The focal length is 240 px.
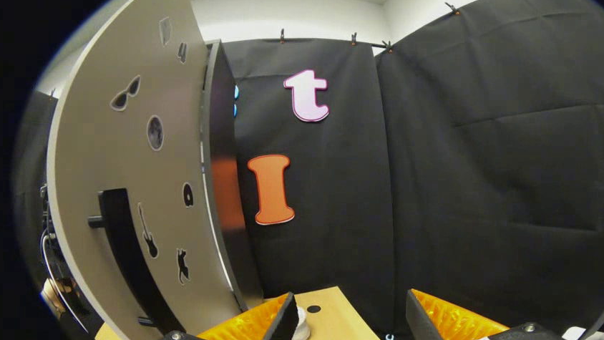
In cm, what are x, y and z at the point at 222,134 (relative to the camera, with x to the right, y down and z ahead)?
(-20.5, -10.5, 56.0)

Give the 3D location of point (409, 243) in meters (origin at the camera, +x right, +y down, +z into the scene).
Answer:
(0.499, 0.393, 0.939)

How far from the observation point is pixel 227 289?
0.409 meters

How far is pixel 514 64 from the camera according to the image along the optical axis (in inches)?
15.65

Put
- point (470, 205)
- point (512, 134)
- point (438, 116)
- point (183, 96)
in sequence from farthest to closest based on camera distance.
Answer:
point (438, 116)
point (470, 205)
point (512, 134)
point (183, 96)

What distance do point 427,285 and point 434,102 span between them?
91.9 centimetres

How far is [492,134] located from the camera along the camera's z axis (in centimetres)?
53.1

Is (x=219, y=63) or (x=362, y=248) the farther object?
(x=362, y=248)

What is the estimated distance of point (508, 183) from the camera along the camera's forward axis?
18.74 inches

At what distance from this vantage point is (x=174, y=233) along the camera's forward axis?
0.830 ft

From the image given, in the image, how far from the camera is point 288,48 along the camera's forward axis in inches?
38.53

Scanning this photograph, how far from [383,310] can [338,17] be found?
1.993 metres

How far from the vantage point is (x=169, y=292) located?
7.24 inches

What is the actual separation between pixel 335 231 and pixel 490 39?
1098 mm

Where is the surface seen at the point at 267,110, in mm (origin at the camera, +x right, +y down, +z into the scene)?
(-154, -284, 938)

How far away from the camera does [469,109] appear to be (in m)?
0.620

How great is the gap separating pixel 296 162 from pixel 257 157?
0.168 meters

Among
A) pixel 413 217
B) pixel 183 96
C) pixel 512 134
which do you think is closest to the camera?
pixel 183 96

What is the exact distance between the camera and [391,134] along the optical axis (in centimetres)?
104.6

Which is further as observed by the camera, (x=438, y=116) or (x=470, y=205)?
(x=438, y=116)

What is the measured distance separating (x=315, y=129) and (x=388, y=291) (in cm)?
100.6

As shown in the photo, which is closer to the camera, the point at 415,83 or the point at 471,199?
the point at 471,199

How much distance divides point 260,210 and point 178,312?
2.422 feet
